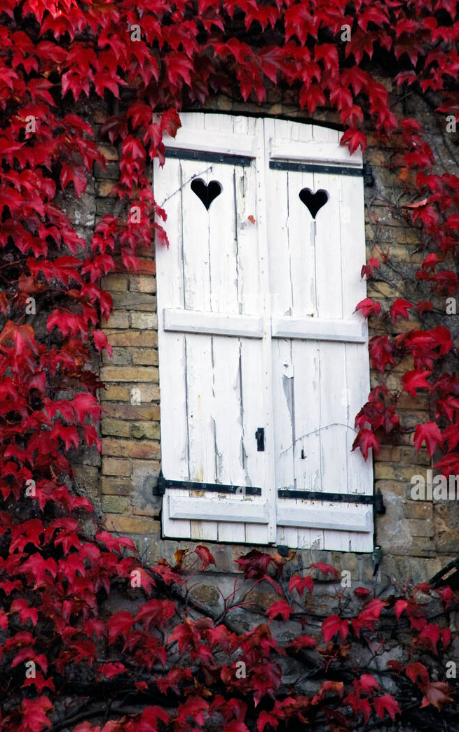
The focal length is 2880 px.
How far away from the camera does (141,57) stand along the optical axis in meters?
12.9

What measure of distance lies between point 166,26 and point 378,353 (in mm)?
1776

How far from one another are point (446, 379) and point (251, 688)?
6.71 feet

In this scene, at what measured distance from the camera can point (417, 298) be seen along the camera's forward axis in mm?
13361

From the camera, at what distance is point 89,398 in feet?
39.4

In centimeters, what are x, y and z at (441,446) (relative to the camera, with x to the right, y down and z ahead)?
(96, 37, 1298)

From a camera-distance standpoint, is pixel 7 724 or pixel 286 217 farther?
pixel 286 217

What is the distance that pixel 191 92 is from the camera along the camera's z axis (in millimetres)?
13232

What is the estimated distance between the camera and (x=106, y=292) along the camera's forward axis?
12.5m

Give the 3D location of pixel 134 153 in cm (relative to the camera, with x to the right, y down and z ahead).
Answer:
(-42, -95, 1280)

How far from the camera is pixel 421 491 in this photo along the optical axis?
506 inches

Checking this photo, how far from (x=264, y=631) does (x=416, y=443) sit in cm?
141

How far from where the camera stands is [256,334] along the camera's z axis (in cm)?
1282

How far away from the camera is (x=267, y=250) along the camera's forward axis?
514 inches

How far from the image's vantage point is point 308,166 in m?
13.4

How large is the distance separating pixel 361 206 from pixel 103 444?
199 cm

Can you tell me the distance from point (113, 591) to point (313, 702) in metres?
0.94

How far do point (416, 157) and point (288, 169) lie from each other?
2.14 ft

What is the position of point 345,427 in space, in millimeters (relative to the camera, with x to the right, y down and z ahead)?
(518, 275, 12892)

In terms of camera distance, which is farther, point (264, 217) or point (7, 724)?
point (264, 217)

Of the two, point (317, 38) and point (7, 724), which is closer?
point (7, 724)
